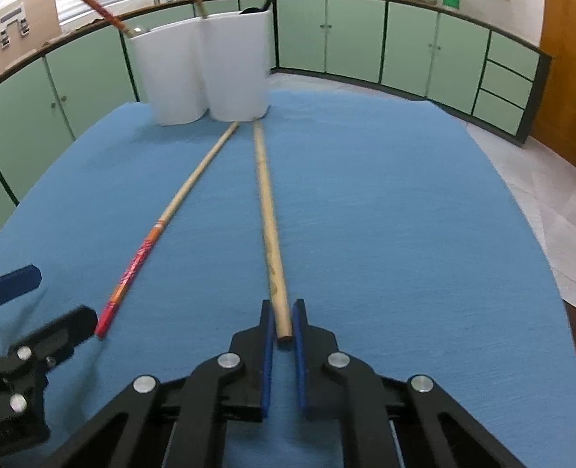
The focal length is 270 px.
**If you measured from the camera, how much farther would the spot at pixel 262,138 be than the spot at pixel 300,198 in centimeters? Format: JSON**
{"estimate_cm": 6.0}

**If you measured from the camera, how much farther would the spot at pixel 118,118 be than the spot at pixel 265,172 in centimeters? Format: JSON**
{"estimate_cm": 13.8}

**If you measured from the camera, how much farther would the spot at pixel 435,50 be than the spot at pixel 115,279 in centimeters? Format: JSON**
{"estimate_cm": 117.7}

